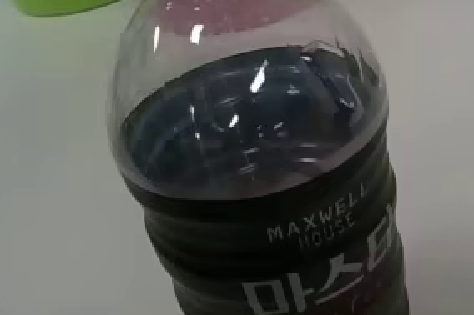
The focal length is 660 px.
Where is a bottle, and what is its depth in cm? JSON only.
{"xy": [252, 135], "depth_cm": 13.9}
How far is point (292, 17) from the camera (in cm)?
14.0
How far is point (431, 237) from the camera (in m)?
0.29
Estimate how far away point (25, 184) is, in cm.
37.7
